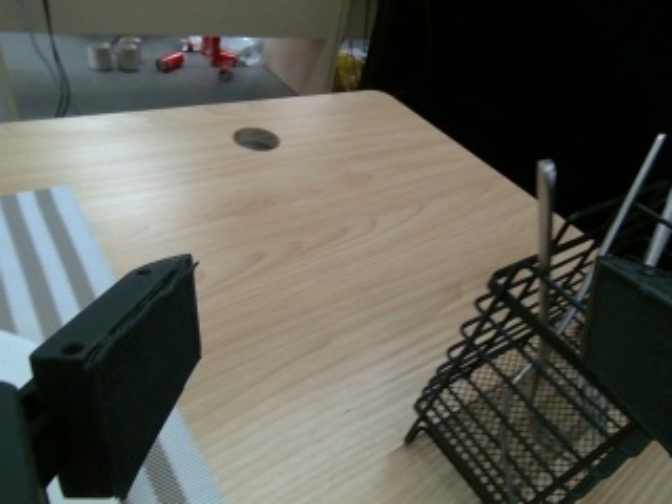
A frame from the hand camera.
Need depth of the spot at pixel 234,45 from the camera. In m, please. around 2.404 m
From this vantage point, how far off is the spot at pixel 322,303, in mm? around 337 mm
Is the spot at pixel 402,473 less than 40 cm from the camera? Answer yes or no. yes
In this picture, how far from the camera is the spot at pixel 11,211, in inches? around 13.7 in
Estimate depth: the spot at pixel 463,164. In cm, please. around 54.3 cm
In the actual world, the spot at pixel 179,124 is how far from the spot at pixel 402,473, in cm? around 40.4 cm
